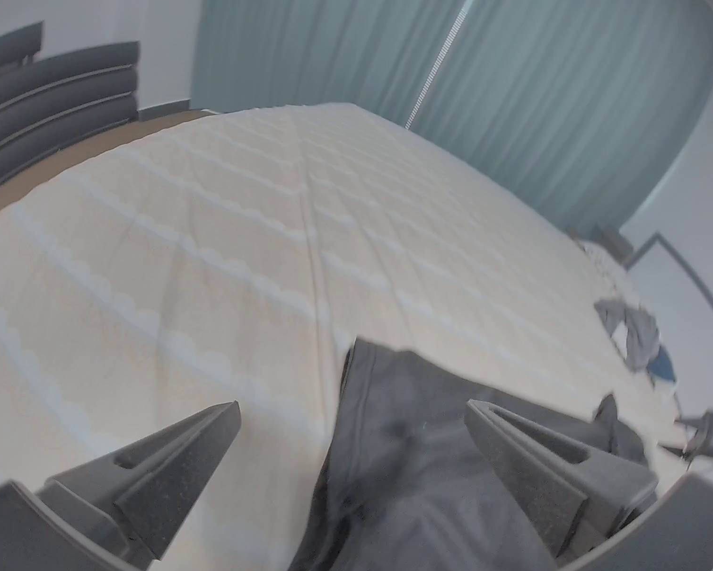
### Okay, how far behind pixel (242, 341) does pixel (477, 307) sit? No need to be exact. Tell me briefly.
Relative to pixel (242, 341), pixel (477, 307) is further back by 5 in.

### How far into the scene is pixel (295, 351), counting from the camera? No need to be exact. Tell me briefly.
The camera sees pixel (295, 351) at a depth of 7 in.

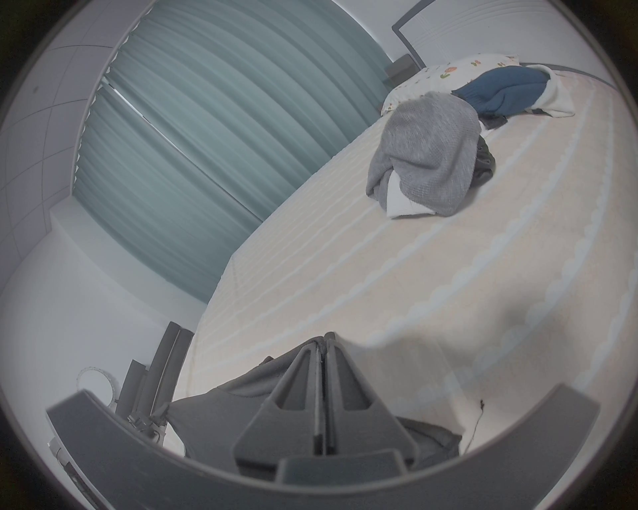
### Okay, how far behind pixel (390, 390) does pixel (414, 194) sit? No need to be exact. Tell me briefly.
Relative to pixel (390, 390), pixel (414, 194) is further back by 3 in.

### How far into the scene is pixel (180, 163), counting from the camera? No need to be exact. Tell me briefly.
The camera sees pixel (180, 163) at a depth of 44 in.

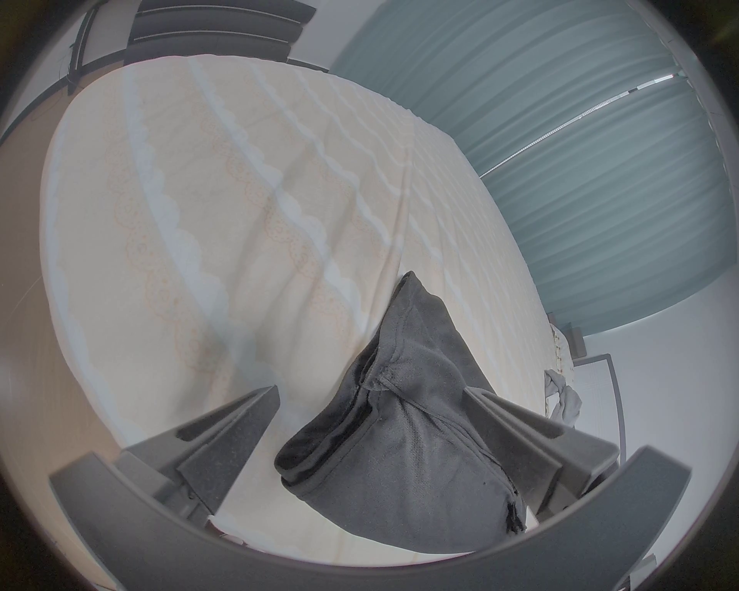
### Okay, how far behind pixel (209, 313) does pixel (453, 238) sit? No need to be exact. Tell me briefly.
Relative to pixel (209, 313), pixel (453, 238) is further back by 9 in.

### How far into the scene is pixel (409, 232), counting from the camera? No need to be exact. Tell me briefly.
The camera sees pixel (409, 232) at a depth of 9 in.

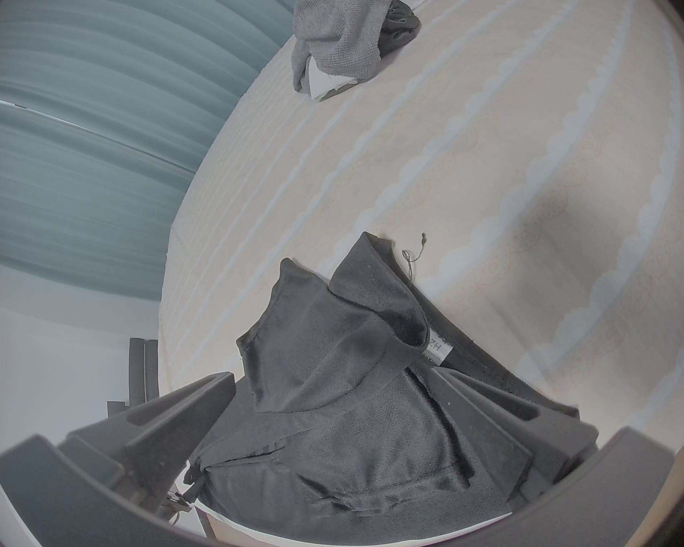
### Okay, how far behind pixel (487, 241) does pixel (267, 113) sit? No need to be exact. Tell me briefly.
Relative to pixel (487, 241), pixel (267, 113) is further back by 12 in.

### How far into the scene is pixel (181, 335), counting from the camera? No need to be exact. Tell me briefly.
The camera sees pixel (181, 335) at a depth of 19 in.

